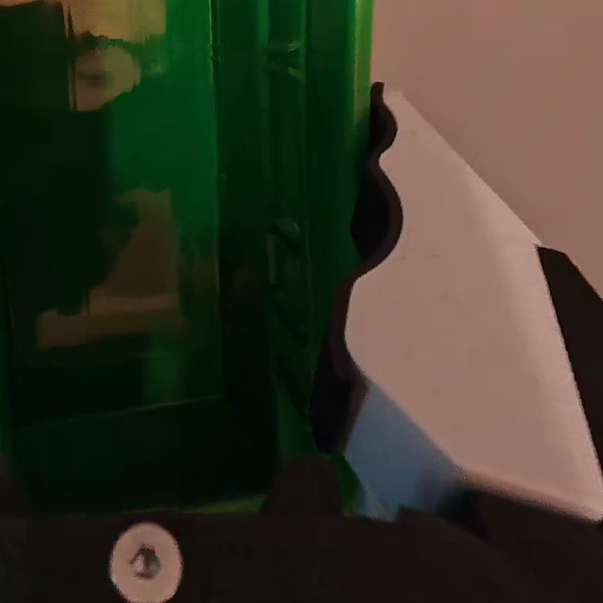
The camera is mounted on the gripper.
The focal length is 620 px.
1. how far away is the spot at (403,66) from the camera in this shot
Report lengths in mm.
That's 332 mm.
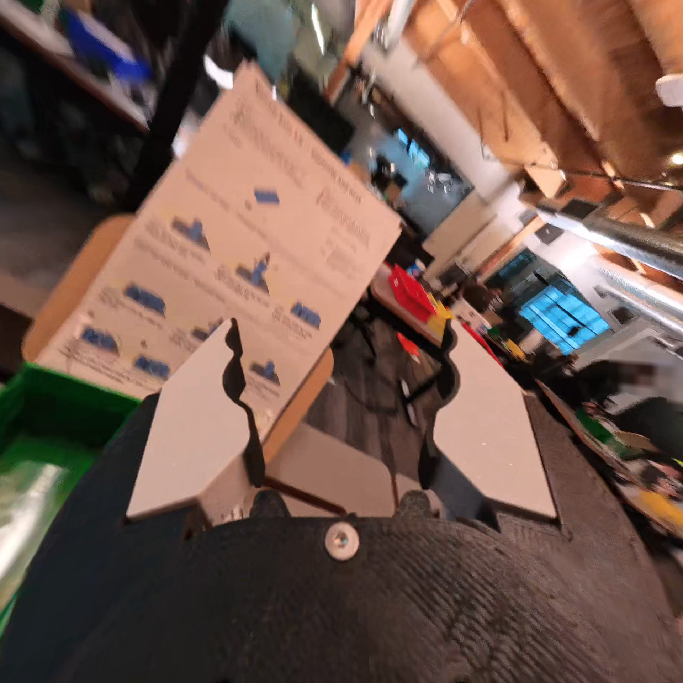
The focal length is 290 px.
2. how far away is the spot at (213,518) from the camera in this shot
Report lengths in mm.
That's 64 mm.
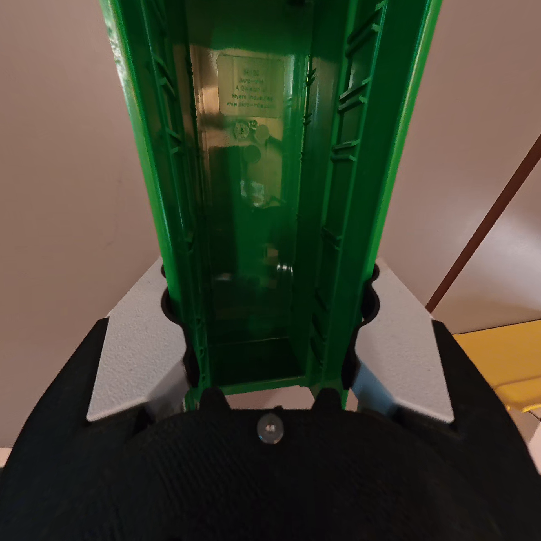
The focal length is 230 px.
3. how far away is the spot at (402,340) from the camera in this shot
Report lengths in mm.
That's 75 mm.
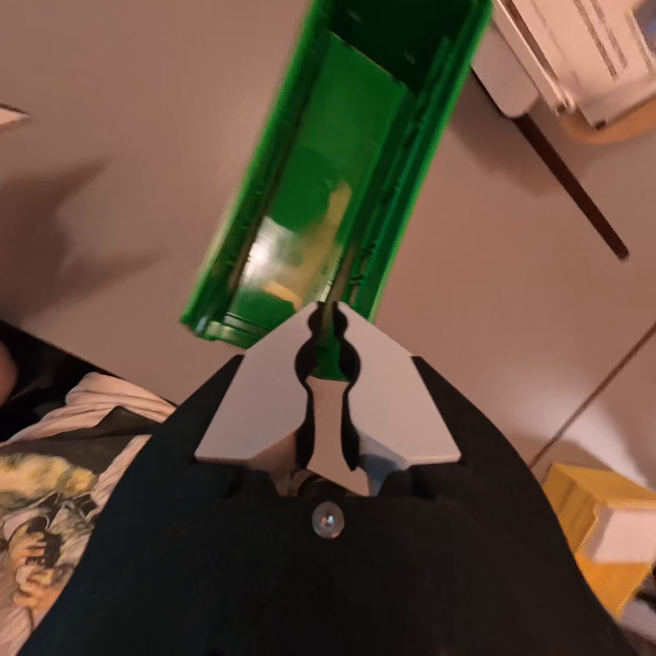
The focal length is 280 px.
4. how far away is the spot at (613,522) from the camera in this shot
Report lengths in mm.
That's 468 mm.
